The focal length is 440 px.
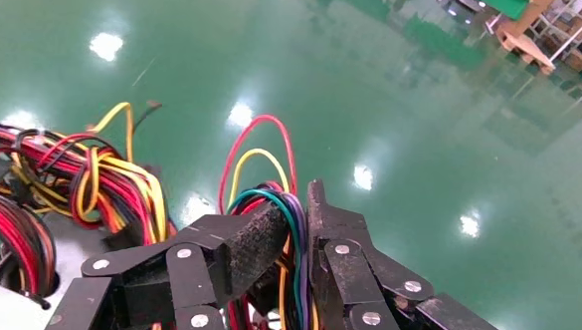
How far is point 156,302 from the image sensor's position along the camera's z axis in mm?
110

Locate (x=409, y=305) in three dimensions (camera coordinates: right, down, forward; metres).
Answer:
(0.026, 0.031, 0.097)

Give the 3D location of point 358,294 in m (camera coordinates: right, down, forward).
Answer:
(0.015, 0.029, 0.095)

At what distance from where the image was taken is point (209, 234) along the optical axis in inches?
4.92

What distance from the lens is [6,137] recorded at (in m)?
0.190

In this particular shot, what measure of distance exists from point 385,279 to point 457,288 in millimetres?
1711

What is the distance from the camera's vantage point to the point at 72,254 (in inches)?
8.23

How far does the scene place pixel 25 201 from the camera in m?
0.200

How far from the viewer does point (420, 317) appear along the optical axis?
0.308ft

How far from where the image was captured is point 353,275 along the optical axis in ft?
0.337

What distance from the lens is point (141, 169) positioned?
20.9 centimetres

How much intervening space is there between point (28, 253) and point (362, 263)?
0.528 feet

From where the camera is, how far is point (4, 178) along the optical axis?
0.189 m

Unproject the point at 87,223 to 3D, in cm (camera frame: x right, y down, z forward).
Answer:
(-10.0, 2.9, 20.6)
